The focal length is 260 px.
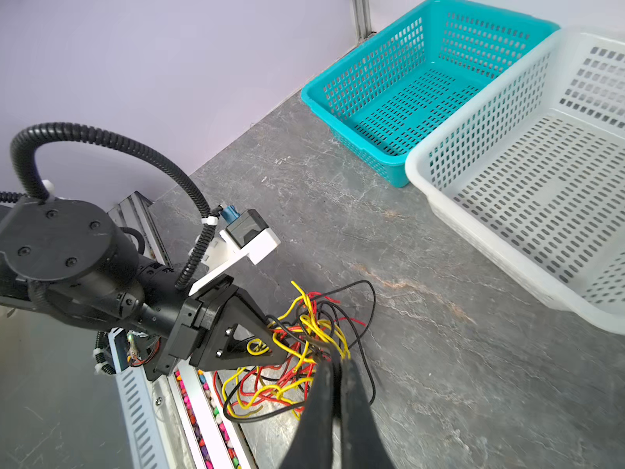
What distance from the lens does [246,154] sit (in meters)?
0.605

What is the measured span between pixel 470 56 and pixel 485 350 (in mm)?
504

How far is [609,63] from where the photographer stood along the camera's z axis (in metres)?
0.323

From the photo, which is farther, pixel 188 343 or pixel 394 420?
pixel 394 420

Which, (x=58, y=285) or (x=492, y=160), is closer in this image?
(x=58, y=285)

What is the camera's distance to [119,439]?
0.394 m

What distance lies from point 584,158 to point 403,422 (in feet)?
1.406

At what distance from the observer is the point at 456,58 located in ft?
1.659

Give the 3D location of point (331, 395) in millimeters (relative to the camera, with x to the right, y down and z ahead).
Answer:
(6, 43, 77)

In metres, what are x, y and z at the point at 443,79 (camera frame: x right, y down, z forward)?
(0.276, -0.304, 0.520)

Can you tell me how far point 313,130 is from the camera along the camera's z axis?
1.880ft

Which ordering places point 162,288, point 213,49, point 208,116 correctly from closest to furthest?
point 162,288, point 213,49, point 208,116

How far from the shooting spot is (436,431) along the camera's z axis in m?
0.283

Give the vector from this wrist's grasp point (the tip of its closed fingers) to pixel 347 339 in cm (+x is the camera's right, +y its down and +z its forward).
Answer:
(4.2, 8.4, 25.9)

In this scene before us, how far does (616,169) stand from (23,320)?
1034mm

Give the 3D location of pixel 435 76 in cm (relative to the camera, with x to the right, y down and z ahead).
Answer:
(26.5, -31.7, 53.1)

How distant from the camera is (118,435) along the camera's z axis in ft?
1.303

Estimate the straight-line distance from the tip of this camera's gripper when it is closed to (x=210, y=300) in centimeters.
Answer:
18.1

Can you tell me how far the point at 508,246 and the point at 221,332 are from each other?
0.941 ft

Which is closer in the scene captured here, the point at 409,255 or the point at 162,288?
the point at 162,288

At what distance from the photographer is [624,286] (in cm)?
23.5

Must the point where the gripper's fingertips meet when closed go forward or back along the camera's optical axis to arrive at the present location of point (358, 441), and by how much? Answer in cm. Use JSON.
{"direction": "back", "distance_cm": 3.4}

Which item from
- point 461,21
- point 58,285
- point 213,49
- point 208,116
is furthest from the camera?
point 208,116

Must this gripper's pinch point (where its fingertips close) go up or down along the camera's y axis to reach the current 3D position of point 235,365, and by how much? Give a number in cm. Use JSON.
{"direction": "down", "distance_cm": 7.2}

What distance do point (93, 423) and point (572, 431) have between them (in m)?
0.601

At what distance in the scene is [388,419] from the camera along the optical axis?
0.991 feet
